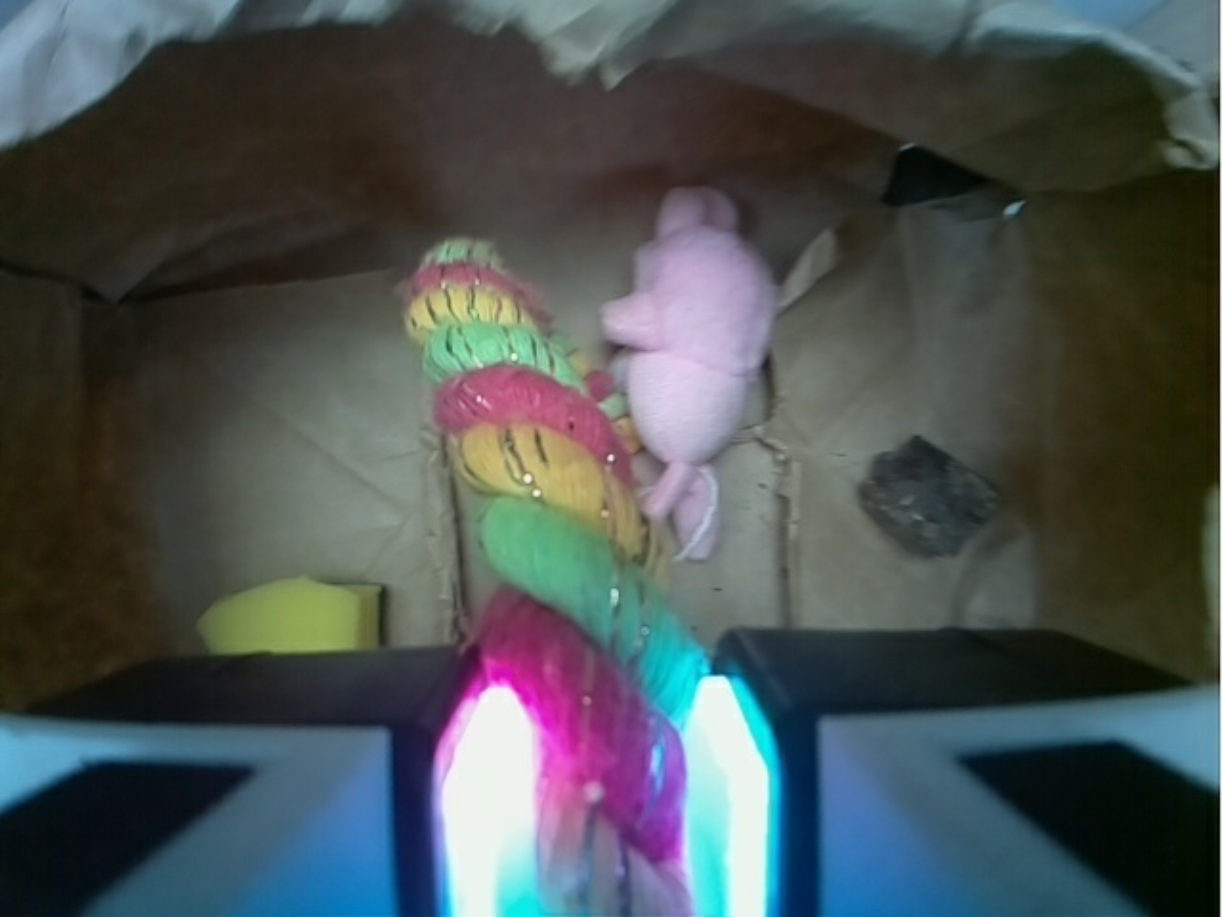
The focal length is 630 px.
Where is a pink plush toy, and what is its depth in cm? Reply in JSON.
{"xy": [692, 344], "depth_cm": 16.8}
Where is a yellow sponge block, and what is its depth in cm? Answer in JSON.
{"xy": [293, 616], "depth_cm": 17.9}
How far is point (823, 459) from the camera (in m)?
0.20
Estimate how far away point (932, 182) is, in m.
0.19
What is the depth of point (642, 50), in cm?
9.1
